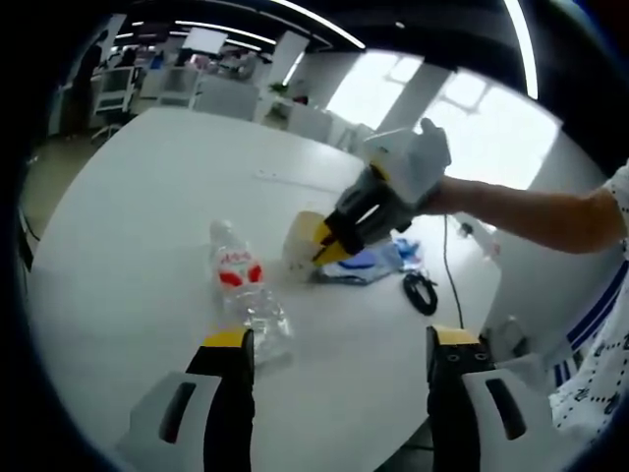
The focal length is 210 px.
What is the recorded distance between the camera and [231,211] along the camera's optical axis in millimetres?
327

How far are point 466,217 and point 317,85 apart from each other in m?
4.281

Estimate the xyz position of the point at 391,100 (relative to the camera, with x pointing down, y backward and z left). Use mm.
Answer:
(-2304, -2750, -937)

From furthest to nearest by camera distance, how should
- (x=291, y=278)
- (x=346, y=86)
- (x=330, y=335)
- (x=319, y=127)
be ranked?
(x=346, y=86) > (x=319, y=127) > (x=291, y=278) > (x=330, y=335)

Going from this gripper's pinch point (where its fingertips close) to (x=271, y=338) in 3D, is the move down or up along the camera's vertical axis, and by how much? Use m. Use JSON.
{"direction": "down", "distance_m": 0.047}

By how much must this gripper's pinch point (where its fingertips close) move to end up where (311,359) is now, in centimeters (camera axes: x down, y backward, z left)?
(8.5, -8.7, 2.4)

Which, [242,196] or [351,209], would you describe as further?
[242,196]

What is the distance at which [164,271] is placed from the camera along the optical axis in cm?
18.6

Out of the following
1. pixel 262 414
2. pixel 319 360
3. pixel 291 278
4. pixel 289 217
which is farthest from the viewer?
pixel 289 217

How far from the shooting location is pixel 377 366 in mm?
243

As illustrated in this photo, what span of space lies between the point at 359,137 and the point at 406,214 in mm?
1893

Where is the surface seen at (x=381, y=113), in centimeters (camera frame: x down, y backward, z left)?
(-211.7, -291.4, -78.5)

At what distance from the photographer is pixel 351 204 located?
24.3 cm

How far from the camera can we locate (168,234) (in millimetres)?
222

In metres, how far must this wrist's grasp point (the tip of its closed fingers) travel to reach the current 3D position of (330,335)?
0.144

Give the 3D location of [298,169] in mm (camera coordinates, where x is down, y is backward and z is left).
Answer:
(-226, -618, 113)

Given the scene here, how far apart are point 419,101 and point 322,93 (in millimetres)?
2388

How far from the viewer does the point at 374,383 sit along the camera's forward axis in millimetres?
219

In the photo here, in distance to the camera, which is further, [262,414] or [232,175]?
[232,175]

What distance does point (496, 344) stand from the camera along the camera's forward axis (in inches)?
52.46

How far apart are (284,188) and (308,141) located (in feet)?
2.188

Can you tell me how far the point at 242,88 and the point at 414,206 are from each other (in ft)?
5.290

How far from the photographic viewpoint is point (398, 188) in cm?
18.2

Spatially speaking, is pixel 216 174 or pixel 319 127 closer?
pixel 216 174

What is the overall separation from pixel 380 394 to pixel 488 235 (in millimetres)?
2305

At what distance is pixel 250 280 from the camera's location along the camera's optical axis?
186mm

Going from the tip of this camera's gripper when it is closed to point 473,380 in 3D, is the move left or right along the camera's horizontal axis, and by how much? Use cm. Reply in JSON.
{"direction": "right", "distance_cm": 5.6}
